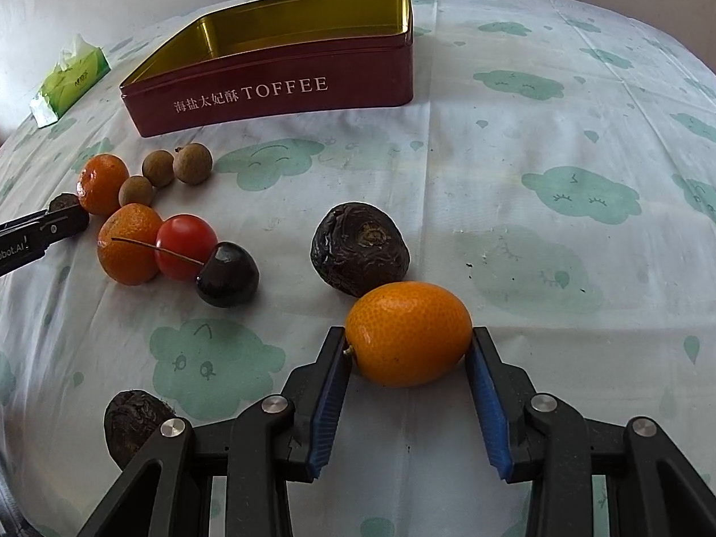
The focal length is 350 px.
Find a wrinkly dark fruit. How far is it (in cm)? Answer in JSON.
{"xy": [359, 253], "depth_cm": 12.4}
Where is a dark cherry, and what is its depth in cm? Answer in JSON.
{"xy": [227, 279], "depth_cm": 12.5}
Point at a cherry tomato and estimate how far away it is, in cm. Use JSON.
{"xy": [186, 235], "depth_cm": 13.1}
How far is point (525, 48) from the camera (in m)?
0.292
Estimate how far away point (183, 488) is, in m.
0.045
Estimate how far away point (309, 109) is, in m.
0.220
